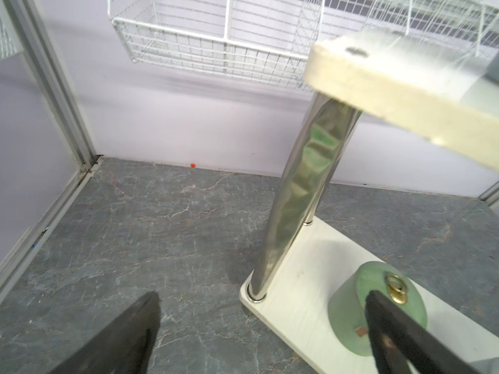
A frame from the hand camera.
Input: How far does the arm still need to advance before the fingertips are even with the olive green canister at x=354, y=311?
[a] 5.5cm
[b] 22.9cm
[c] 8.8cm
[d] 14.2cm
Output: [c] 8.8cm
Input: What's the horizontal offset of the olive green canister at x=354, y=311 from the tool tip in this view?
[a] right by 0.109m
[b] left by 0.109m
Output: [a] right by 0.109m
